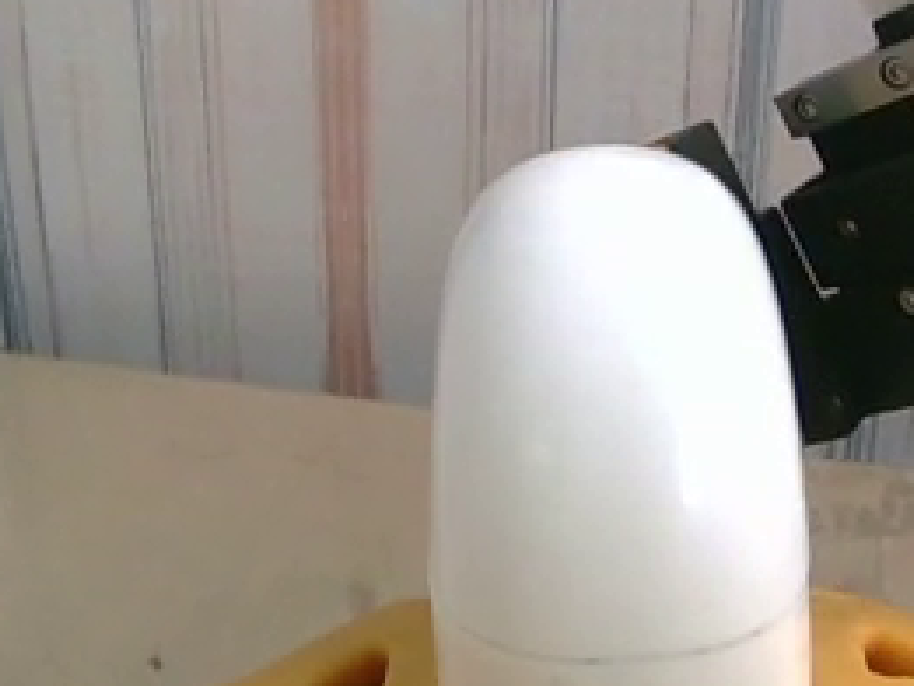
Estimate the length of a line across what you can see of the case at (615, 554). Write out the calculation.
Real size ~ 2.0 cm
Opposite edges: (432, 554), (810, 554)
Size in pixels = 810 - 432 = 378 px
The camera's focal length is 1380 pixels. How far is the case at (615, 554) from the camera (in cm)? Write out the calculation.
Distance from the camera = focal length * real size / size in pixels = 1380 * 2.0 / 378 = 7.3 cm
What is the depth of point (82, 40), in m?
0.786
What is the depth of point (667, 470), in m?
0.068
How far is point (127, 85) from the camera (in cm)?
79.2
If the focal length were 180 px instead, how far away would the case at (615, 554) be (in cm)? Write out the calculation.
Distance from the camera = focal length * real size / size in pixels = 180 * 2.0 / 378 = 1.0 cm
